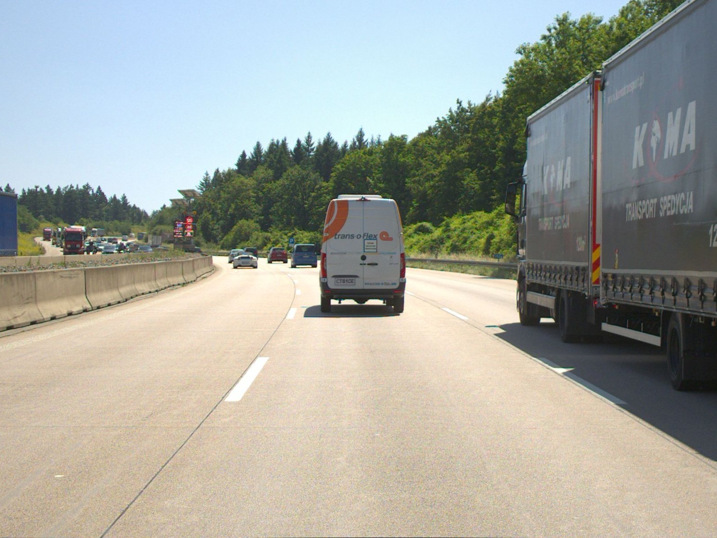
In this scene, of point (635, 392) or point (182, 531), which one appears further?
point (635, 392)

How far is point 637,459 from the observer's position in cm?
1142

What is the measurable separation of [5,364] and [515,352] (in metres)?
7.56

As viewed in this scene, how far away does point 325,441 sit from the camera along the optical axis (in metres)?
12.3

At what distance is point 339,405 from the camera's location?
15.1 meters

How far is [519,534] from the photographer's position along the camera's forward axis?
8374 mm

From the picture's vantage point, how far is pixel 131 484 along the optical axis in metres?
10.0

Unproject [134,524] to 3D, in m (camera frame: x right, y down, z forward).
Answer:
(-1.26, 1.42, 8.64)

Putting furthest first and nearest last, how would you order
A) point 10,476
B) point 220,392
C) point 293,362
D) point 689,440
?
point 293,362
point 220,392
point 689,440
point 10,476

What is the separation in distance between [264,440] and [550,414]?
334 cm

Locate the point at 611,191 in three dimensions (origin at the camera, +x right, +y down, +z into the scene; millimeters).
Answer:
(3386, -1034, 20492)

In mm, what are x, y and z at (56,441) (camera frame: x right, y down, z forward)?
(-2395, 1362, 12214)

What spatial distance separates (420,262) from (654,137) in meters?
13.3

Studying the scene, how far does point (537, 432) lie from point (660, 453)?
1482 mm

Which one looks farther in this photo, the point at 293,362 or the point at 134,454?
the point at 293,362

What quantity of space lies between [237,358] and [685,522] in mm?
13136

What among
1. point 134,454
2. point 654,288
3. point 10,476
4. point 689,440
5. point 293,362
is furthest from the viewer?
point 293,362

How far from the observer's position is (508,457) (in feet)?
38.0

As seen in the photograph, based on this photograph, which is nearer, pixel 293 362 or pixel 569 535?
pixel 569 535

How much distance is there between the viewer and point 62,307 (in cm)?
3221

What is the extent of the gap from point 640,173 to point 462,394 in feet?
14.1

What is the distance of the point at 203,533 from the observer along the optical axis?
8.31 metres

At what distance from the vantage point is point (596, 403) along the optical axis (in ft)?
51.0
